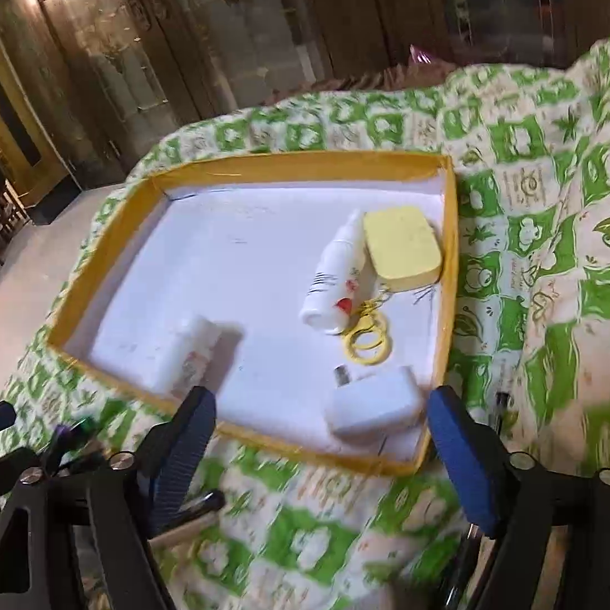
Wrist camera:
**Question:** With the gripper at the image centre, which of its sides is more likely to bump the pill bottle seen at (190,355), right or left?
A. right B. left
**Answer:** B

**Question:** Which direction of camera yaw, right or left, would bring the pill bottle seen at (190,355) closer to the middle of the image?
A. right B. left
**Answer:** B

